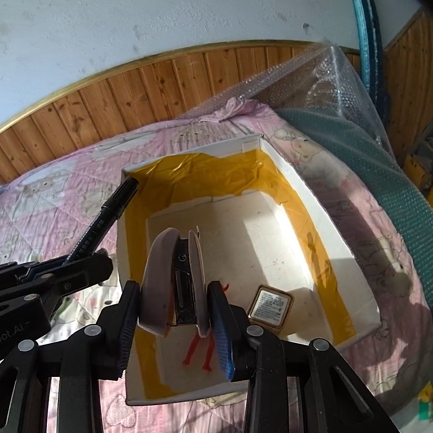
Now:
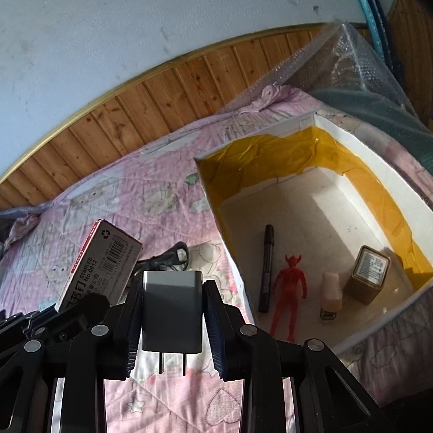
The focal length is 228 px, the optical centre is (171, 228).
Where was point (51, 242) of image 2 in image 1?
[0, 227]
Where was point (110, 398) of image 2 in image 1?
hidden
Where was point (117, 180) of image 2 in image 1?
[68, 174]
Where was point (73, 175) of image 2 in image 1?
[30, 162]
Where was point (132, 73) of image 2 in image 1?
[98, 69]
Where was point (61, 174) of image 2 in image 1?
[19, 159]
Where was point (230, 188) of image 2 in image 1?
[159, 201]
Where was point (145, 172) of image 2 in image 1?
[93, 170]
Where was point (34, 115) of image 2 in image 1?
[1, 98]
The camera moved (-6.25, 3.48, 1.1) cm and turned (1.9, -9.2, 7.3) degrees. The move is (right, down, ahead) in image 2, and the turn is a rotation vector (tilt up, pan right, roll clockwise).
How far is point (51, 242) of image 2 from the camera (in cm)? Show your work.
Same point in image 1: (0, 227)
Lens distortion: too large to triangulate
Estimated depth ≈ 63.8 cm
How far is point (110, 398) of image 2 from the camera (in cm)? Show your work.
Same point in image 1: hidden, so can't triangulate
Estimated depth ≈ 26.7 cm
